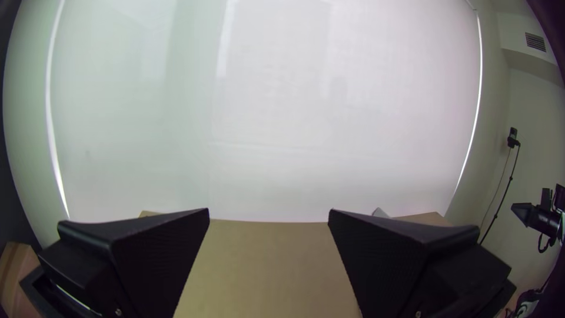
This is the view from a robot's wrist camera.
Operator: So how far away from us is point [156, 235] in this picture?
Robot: Maybe 57 millimetres.
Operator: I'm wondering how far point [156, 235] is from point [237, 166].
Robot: Straight line: 458 millimetres.
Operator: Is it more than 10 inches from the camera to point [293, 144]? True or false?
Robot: true
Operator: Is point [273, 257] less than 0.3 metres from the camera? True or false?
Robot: false
